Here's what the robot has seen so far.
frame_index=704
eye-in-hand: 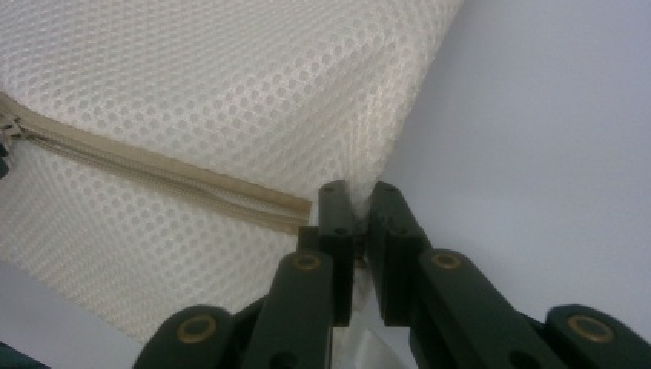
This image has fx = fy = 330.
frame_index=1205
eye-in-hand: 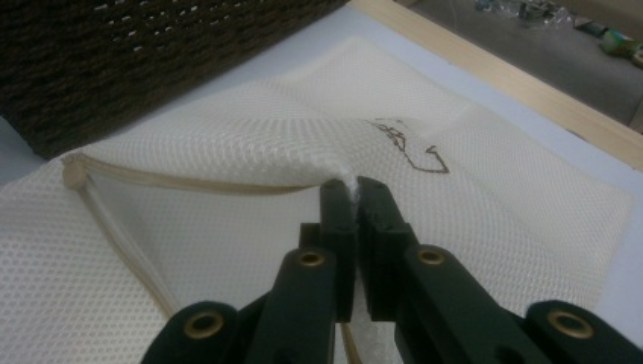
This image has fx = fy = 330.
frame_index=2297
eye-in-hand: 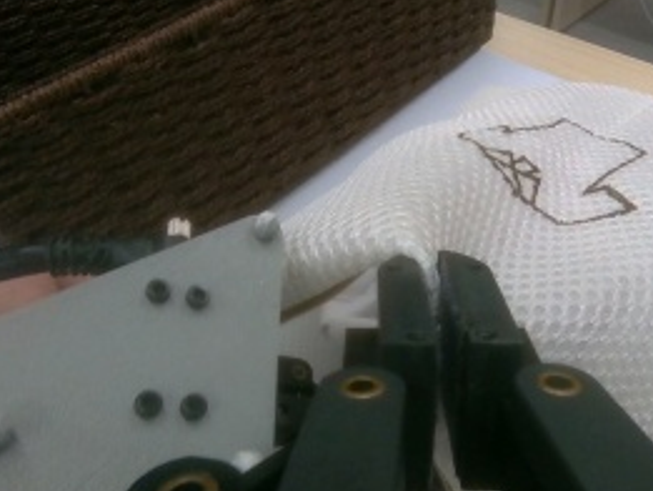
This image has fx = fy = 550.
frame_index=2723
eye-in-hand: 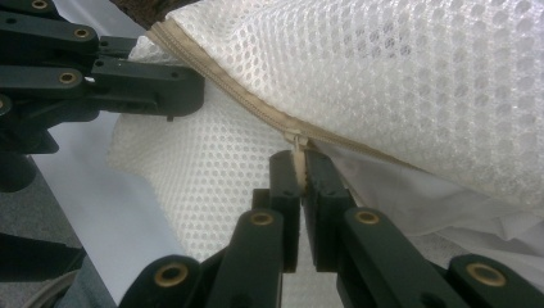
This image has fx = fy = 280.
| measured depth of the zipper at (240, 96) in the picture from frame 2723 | 9 cm |
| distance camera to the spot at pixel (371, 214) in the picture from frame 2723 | 7 cm |
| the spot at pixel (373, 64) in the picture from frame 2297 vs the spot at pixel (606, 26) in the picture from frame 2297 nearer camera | the spot at pixel (373, 64) in the picture from frame 2297 |
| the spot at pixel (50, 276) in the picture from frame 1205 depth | 17 cm |
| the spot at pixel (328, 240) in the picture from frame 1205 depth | 8 cm |
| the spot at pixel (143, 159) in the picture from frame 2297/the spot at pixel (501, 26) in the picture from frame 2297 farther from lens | the spot at pixel (501, 26) in the picture from frame 2297 |
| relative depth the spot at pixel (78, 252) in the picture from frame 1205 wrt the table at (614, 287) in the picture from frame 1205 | -5 cm |
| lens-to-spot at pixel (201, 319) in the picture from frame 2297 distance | 12 cm |
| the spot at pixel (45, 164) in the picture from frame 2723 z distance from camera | 22 cm |
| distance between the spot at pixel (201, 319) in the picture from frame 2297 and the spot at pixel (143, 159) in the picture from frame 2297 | 17 cm |
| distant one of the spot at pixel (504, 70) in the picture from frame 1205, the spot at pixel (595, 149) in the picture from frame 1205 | the spot at pixel (504, 70) in the picture from frame 1205 |
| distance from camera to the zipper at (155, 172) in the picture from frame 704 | 10 cm |
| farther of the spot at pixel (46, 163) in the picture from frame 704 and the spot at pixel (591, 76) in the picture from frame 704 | the spot at pixel (591, 76) in the picture from frame 704 |
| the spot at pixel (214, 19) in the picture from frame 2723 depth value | 9 cm |
